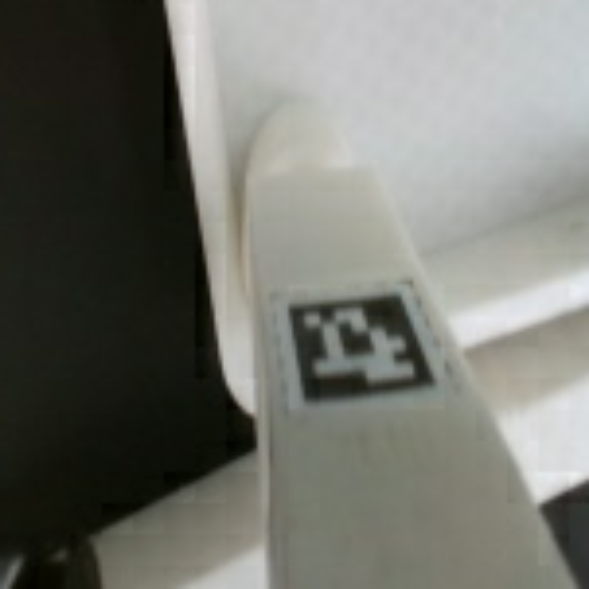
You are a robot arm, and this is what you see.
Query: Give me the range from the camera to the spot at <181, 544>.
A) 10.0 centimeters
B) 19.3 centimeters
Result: B
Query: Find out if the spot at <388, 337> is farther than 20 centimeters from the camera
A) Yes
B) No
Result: B
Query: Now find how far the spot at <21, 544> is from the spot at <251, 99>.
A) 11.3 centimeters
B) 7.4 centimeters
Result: A
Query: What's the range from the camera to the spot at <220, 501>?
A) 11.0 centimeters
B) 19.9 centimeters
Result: B
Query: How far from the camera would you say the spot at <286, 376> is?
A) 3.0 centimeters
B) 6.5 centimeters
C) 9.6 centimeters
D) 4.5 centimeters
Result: C
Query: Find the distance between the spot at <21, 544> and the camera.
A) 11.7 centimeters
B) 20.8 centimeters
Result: B
